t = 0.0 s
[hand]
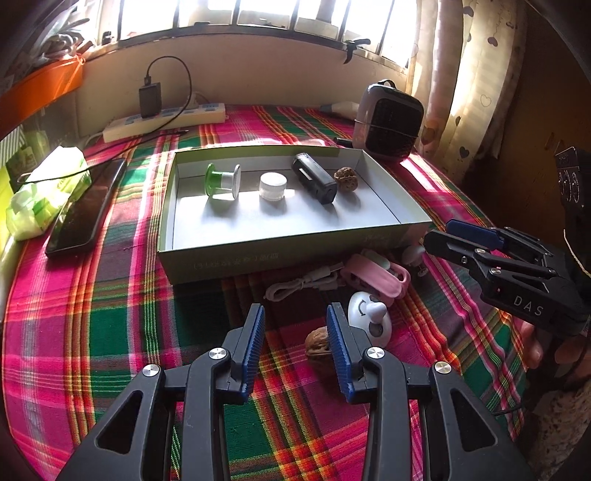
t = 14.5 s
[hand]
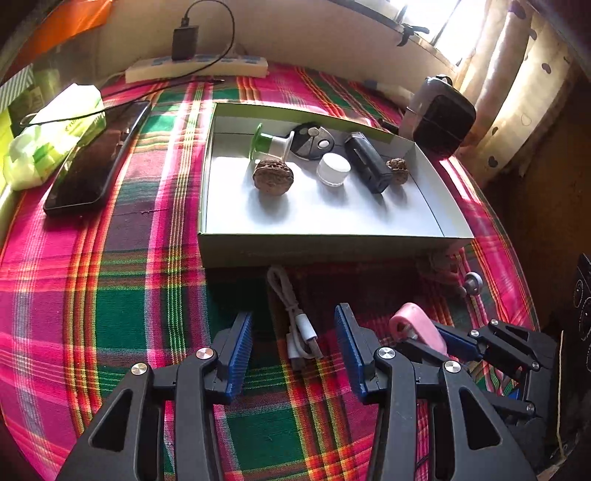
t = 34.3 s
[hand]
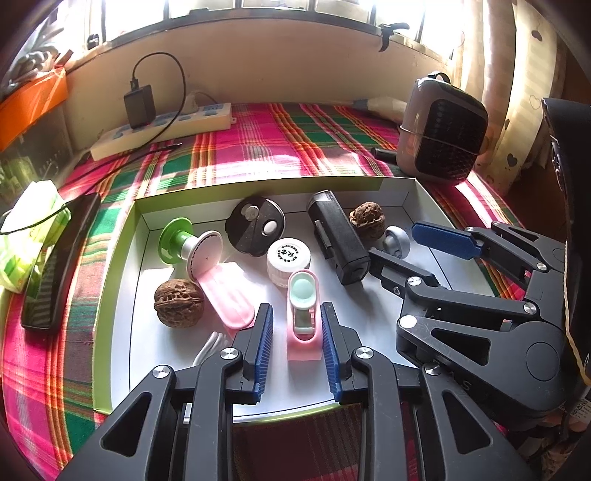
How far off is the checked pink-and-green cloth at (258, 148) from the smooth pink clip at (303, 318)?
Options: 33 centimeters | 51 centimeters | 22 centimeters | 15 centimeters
22 centimeters
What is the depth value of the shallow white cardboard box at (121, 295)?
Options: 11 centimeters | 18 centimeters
11 centimeters
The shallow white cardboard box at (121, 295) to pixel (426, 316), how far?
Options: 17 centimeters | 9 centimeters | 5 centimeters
17 centimeters
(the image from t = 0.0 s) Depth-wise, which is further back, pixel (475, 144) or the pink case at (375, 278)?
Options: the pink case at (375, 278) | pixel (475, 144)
pixel (475, 144)
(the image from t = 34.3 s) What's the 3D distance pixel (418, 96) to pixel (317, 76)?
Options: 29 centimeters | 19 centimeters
29 centimeters
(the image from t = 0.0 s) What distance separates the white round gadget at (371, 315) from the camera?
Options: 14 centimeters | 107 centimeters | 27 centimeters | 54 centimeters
14 centimeters
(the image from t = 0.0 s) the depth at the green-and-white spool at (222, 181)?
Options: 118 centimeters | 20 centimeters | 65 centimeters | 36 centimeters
20 centimeters
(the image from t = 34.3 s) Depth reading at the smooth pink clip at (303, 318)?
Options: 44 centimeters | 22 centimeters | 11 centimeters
11 centimeters
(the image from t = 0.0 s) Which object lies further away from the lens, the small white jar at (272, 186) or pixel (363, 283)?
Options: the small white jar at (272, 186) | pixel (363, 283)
the small white jar at (272, 186)
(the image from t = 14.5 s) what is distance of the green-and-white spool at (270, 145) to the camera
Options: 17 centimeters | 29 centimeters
17 centimeters
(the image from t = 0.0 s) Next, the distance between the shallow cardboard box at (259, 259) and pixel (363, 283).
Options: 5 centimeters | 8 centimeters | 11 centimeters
8 centimeters
